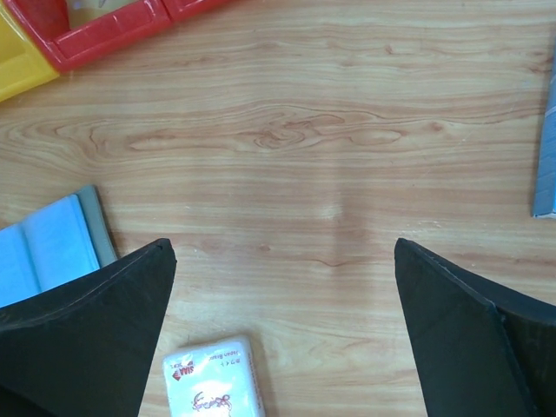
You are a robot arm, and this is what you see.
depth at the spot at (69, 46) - 342mm
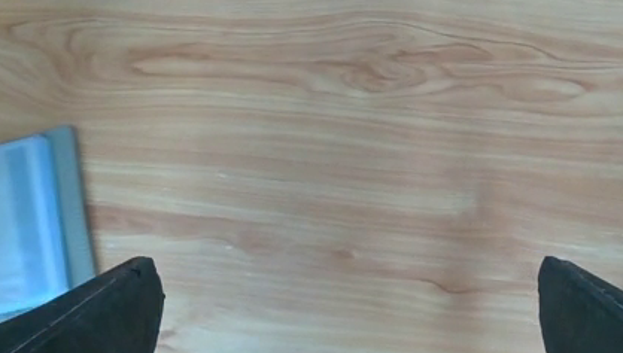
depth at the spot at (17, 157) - 374mm
